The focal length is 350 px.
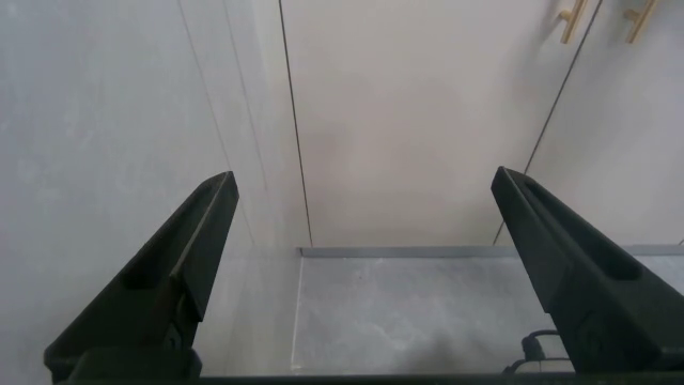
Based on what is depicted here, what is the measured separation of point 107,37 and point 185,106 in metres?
0.075

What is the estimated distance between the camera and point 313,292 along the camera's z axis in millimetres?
808

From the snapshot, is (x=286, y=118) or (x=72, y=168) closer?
(x=72, y=168)

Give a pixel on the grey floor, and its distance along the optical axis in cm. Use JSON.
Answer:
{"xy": [406, 310], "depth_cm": 78.0}

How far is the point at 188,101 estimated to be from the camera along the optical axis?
0.759ft

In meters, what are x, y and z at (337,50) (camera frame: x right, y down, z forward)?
(-0.003, -0.188, 0.445)

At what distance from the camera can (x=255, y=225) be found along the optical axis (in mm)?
415

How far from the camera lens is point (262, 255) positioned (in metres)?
0.458

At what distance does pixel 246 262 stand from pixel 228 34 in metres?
0.232

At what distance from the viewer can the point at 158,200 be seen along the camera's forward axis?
0.653 ft

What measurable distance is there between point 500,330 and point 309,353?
41.0 cm

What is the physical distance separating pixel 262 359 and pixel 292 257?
263 mm

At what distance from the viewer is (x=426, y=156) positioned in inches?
22.99

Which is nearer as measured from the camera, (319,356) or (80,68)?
(80,68)

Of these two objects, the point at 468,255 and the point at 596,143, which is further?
the point at 468,255

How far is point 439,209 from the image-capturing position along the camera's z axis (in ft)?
2.240

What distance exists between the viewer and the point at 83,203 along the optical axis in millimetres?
142

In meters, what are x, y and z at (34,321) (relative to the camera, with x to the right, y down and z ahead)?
(-0.111, 0.045, 0.125)
